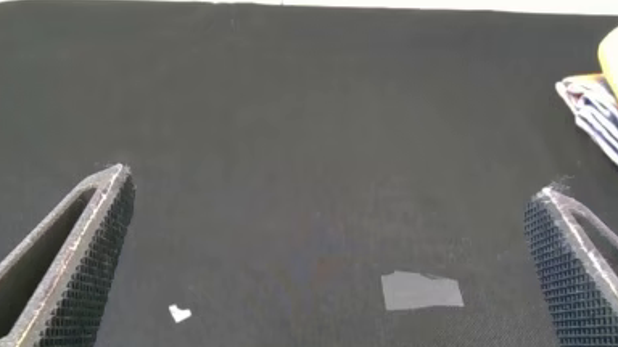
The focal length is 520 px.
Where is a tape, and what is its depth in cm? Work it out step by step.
Location: (422, 289)
Edges: (382, 291), (459, 287)
Span in pixels = √((459 − 382)² + (291 − 287)²) = 77 px
Actual span ≈ 6.1 cm
Distance = focal length × actual span / span in pixels = 520 × 6.1 / 77 = 41.2 cm
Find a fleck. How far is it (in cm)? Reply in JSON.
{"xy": [181, 315], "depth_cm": 37.7}
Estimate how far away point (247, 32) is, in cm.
65.9
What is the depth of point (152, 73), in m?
0.59
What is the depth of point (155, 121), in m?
0.53
